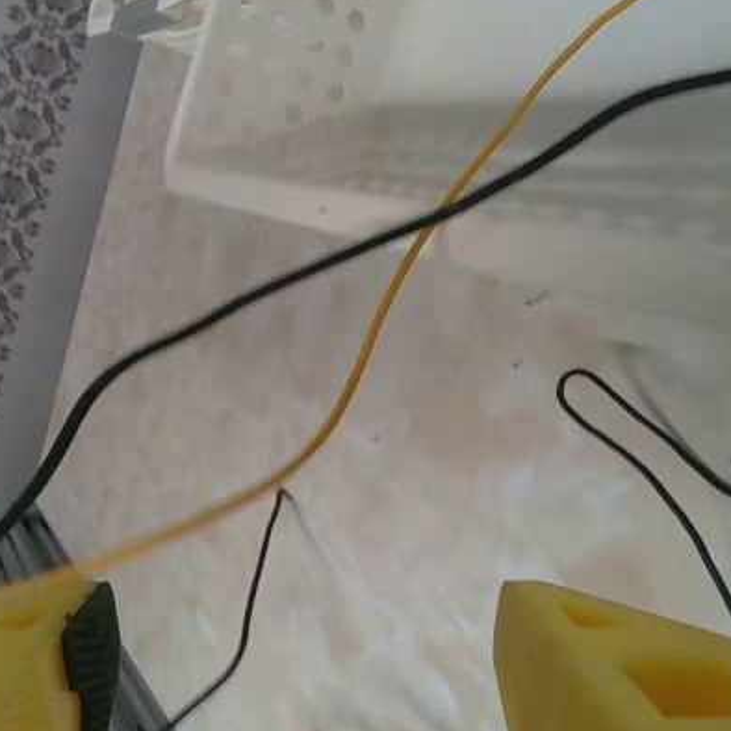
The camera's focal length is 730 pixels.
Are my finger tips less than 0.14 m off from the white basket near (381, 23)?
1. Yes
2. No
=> 2
